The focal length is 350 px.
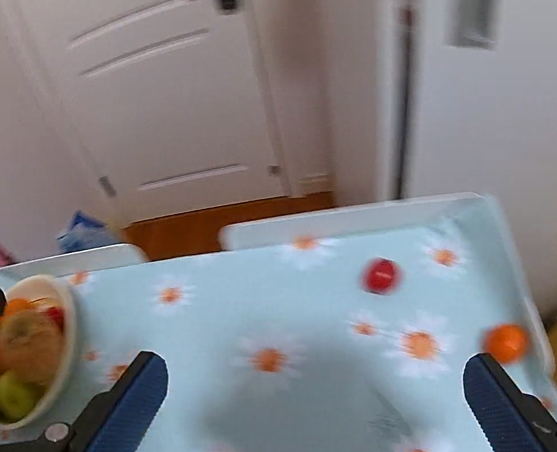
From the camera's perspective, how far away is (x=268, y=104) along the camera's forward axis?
1.180m

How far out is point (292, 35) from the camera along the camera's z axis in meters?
0.987

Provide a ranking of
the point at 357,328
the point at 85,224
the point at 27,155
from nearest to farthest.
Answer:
the point at 357,328 < the point at 27,155 < the point at 85,224

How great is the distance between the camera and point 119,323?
34.6 cm

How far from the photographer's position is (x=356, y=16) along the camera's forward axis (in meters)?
0.369

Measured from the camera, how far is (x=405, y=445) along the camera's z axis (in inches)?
8.64

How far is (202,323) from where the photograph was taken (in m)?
0.329

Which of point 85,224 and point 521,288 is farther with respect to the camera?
point 85,224

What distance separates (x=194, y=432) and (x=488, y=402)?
0.841 ft

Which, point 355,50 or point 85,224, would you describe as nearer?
point 355,50

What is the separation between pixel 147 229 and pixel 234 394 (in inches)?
54.79

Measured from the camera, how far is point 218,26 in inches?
37.58

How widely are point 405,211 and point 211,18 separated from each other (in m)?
0.926

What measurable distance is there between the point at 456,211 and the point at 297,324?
7.86 inches

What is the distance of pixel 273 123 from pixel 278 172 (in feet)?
0.790

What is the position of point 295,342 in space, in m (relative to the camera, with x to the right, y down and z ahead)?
(0.014, 0.103, 0.300)

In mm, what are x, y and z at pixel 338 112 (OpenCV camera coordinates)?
(140, -276, 814)

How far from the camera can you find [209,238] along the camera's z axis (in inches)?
56.53

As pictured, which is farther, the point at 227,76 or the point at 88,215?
the point at 88,215

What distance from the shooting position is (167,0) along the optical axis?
875mm

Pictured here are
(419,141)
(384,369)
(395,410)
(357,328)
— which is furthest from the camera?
(419,141)

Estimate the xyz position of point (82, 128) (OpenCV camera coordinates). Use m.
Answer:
(-0.762, -0.387, 1.179)

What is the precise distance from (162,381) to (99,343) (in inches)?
11.42
